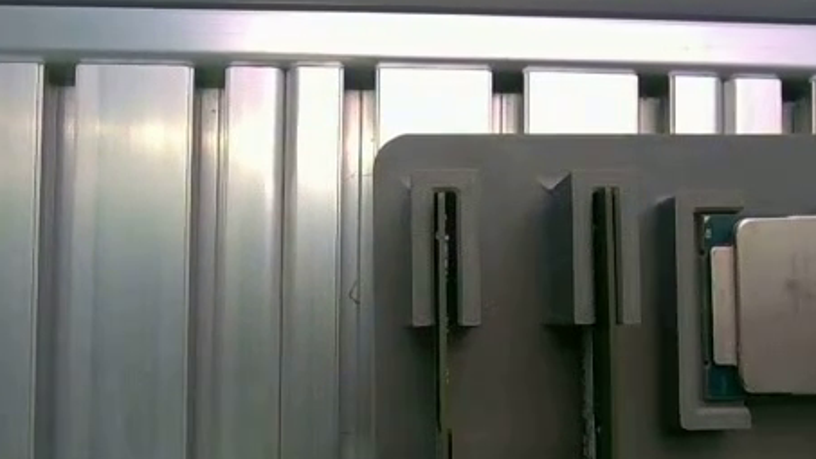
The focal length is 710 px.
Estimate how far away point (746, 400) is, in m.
0.18
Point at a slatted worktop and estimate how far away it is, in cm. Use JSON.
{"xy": [108, 371], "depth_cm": 18.5}
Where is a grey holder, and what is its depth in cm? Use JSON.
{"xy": [521, 333], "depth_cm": 18.1}
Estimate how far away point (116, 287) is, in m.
0.19
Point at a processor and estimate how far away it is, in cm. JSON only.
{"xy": [809, 303], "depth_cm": 16.9}
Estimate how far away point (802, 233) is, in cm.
17.0
